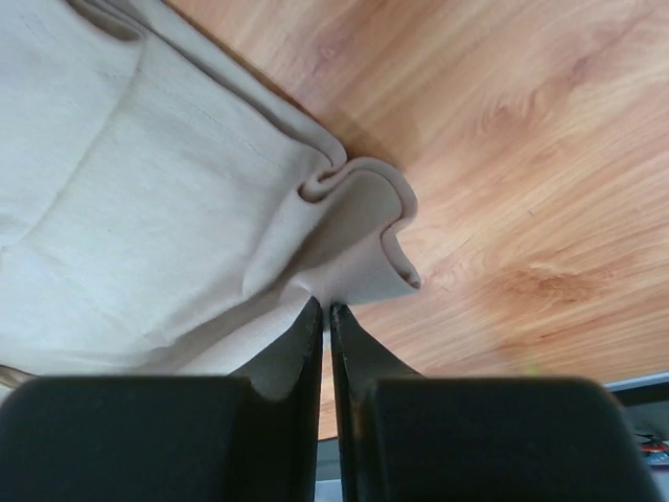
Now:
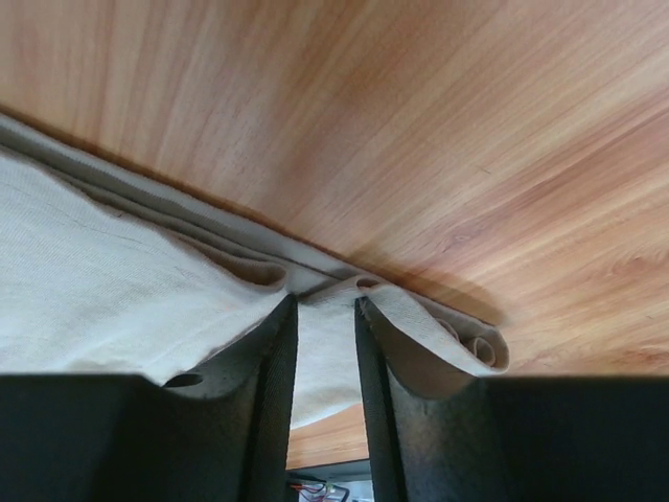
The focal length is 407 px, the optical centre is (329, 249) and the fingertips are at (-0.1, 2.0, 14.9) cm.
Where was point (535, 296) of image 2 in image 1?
[414, 165]
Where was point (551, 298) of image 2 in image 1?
[431, 170]
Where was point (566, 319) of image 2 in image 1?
[451, 207]
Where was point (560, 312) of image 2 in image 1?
[445, 194]
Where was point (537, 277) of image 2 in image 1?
[412, 130]
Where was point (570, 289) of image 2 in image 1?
[446, 155]
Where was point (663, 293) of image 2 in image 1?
[536, 171]
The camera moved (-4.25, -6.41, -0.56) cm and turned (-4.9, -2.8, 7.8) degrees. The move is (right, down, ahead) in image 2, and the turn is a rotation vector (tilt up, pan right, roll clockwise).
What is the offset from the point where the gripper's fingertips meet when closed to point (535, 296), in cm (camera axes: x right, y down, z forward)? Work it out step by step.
Match in image 1: (414, 165)
Lens distortion: small
Corrected for the turn = (414, 165) rotated by (4.9, 2.8, -7.8) degrees = (422, 114)
Shift in y = 114 − 296 = -182 px
Pixels from centre = 114 − 249 = -135 px
Depth = (focal length × move down − pixels from centre × move ahead) / shift = (407 × (-6.41) − (-135) × (-0.56)) / (-182) = (-2608.87 − 75.6) / (-182) = -2684.47 / (-182) = 14.7 cm
Right of the camera = (x − centre x) × depth / focal length = (535 − 329) × 14.7 / 407 = 7.4 cm
Down from the camera = (y − centre y) × depth / focal length = (296 − 249) × 14.7 / 407 = 1.7 cm
From the fingertips = (right, down, depth) − fingertips = (7.4, 1.7, 14.7) − (-0.1, 2.0, 14.9) = (7.5, -0.3, -0.2) cm
Between the fingers? no
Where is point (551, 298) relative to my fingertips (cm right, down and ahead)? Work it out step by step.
Match in image 1: (431, 170)
Lens distortion: small
Corrected for the turn = (431, 170) rotated by (4.9, 2.8, -7.8) degrees = (440, 117)
Shift in y = 117 − 298 = -181 px
Pixels from centre = 117 − 249 = -132 px
Depth = (focal length × move down − pixels from centre × move ahead) / shift = (407 × (-6.41) − (-132) × (-0.56)) / (-181) = (-2608.87 − 73.92) / (-181) = -2682.79 / (-181) = 14.8 cm
Right of the camera = (x − centre x) × depth / focal length = (551 − 329) × 14.8 / 407 = 8.1 cm
Down from the camera = (y − centre y) × depth / focal length = (298 − 249) × 14.8 / 407 = 1.8 cm
From the fingertips = (right, down, depth) − fingertips = (8.1, 1.8, 14.8) − (-0.1, 2.0, 14.9) = (8.2, -0.2, -0.1) cm
Between the fingers? no
